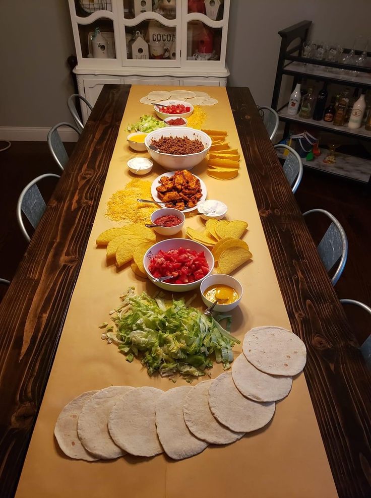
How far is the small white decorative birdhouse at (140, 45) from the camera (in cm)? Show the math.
Opposite edges: (138, 30), (139, 59)
True size ≈ 24.4 cm
Size in pixels = √((139 - 138)² + (59 - 30)²) = 29 px
Focal length ≈ 380 px
Depth = focal length · true size / size in pixels = 380 · 24.4 / 29 = 319.7 cm
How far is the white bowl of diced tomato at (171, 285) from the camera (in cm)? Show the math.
Opposite edges: (143, 264), (214, 264)
True size ≈ 23.4 cm
Size in pixels = 214 - 143 = 71 px
Depth = focal length · true size / size in pixels = 380 · 23.4 / 71 = 125.2 cm
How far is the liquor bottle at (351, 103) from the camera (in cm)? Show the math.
Opposite edges: (358, 90), (345, 119)
True size ≈ 27.6 cm
Size in pixels = √((358 - 345)² + (119 - 90)²) = 32 px
Depth = focal length · true size / size in pixels = 380 · 27.6 / 32 = 327.8 cm
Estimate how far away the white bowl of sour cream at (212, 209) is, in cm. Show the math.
Opposite edges: (196, 209), (227, 208)
True size ≈ 12.8 cm
Size in pixels = √((227 - 196)² + (209 - 208)²) = 31 px
Depth = focal length · true size / size in pixels = 380 · 12.8 / 31 = 156.9 cm
